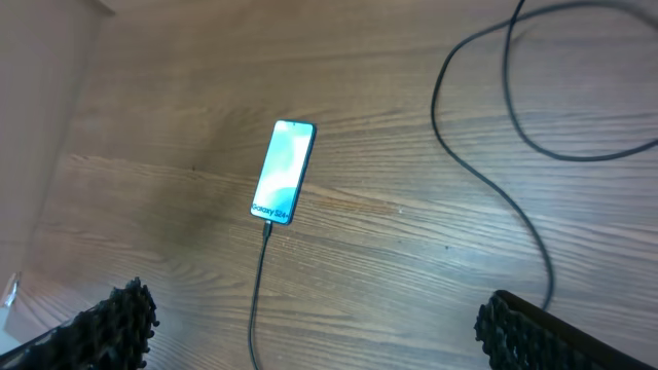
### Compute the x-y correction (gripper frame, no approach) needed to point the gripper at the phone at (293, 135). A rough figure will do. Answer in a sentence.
It's 0.05 meters to the left and 0.08 meters down in the gripper's frame.

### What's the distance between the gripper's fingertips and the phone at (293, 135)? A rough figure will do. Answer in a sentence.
Measured at the fingertips, my distance to the phone at (293, 135) is 0.44 meters.

